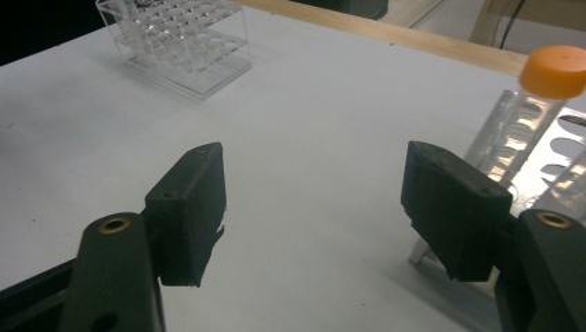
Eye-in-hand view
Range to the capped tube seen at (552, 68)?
106 mm
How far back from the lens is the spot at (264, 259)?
198 mm
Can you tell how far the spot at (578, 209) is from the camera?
127 mm
